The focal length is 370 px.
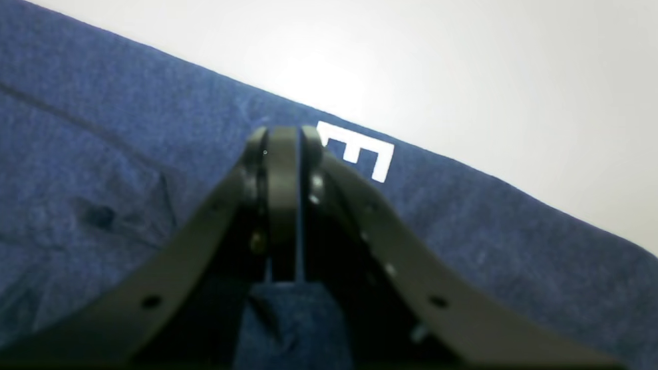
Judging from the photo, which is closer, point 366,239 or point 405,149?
point 366,239

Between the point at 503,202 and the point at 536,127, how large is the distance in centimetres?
4.1

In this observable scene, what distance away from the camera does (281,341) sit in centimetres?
15.3

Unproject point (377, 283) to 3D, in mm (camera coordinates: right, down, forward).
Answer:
(9, 19, 72)

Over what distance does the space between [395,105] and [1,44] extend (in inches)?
7.02

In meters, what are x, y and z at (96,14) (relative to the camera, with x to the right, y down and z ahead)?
(-0.102, -0.074, 0.152)

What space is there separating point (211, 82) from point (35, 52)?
7.9 centimetres

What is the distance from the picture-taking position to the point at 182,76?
6.27 inches

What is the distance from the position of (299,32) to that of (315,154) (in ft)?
0.28

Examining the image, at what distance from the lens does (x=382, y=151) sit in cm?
16.7

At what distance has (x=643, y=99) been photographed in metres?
0.19

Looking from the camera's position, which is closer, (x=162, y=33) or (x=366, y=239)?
(x=366, y=239)

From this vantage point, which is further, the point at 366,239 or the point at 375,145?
the point at 375,145

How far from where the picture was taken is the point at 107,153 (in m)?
0.15

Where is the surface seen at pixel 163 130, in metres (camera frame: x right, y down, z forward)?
(-0.074, -0.025, 0.159)

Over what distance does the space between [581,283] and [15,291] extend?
0.816ft

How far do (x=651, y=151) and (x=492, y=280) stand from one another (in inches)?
4.35

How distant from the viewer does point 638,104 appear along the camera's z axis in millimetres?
185

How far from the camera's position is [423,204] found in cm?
16.4

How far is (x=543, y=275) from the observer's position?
170mm

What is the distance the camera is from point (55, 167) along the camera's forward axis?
0.15 metres
